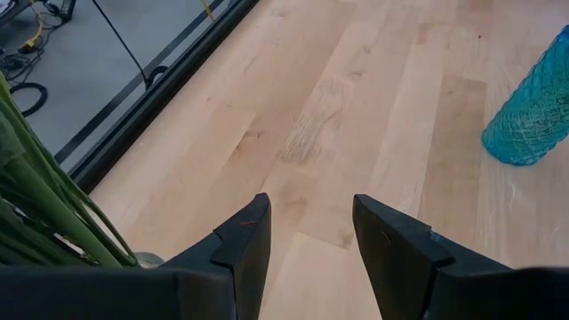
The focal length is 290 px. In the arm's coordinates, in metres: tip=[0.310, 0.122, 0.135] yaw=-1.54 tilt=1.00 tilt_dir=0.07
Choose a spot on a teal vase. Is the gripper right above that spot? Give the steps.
Teal vase: at (528, 127)
Where the gripper would land: (310, 299)
Error right in the picture ≈ 0.188 m
Error up in the picture ≈ 0.118 m
Picture right, in the arm's axes = (cos(yaw), sin(yaw)) = (cos(-1.54), sin(-1.54)) = (0.031, -1.000)
Picture up, in the arm's axes = (-sin(yaw), cos(yaw)) = (1.000, 0.031)
Move = error right * picture right + error up * picture up = 0.188 * (0.031, -1.000) + 0.118 * (1.000, 0.031) = (0.124, -0.184) m
Target = tip + move = (0.310, 0.122) + (0.124, -0.184) = (0.434, -0.062) m
Distance to move = sqrt(0.124^2 + (-0.184)^2) = 0.222 m
Lined up (within 0.02 m)? 0.222 >= 0.02, so no
